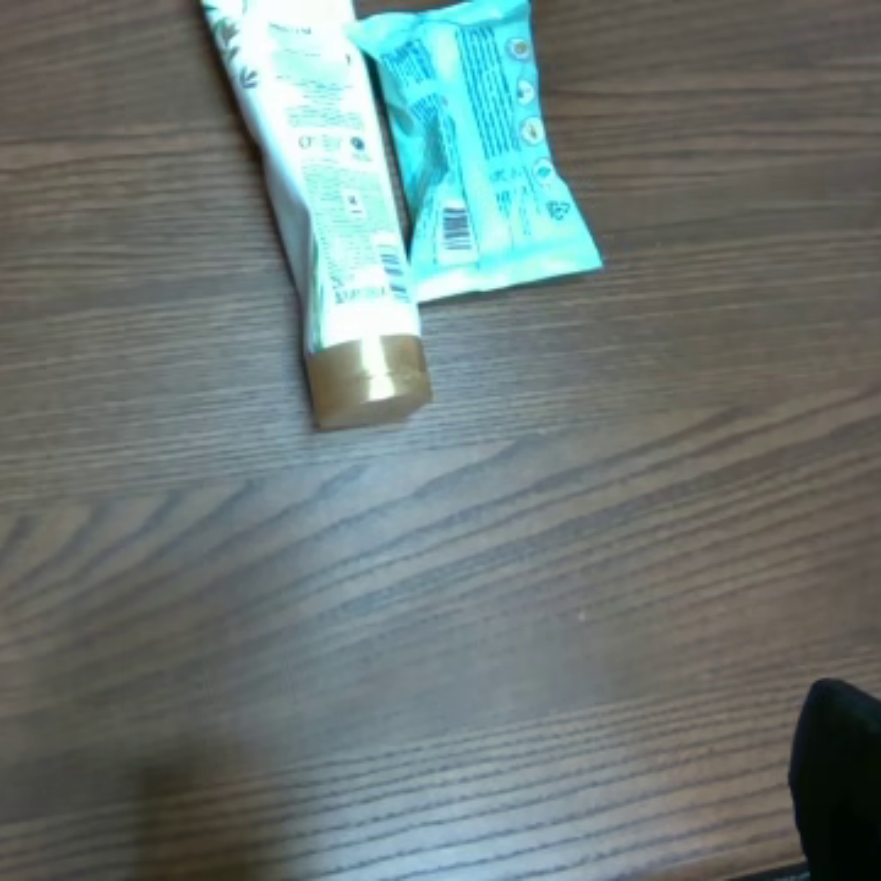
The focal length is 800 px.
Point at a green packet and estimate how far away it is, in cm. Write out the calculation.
Pixel: (502, 236)
Endpoints: (400, 164), (545, 126)
Span in the image = √((545 - 400)² + (164 - 126)²) = 150 px
Real span ≈ 6.4 cm
Distance = focal length × real span / span in the image = 800 × 6.4 / 150 = 34.1 cm
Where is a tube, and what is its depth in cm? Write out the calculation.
Pixel: (297, 72)
Endpoints: (278, 216), (390, 189)
Span in the image = √((390 - 278)² + (216 - 189)²) = 115 px
Real span ≈ 4.7 cm
Distance = focal length × real span / span in the image = 800 × 4.7 / 115 = 32.7 cm
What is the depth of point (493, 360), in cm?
35.9
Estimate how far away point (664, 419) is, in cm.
36.5
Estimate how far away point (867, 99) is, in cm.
39.1
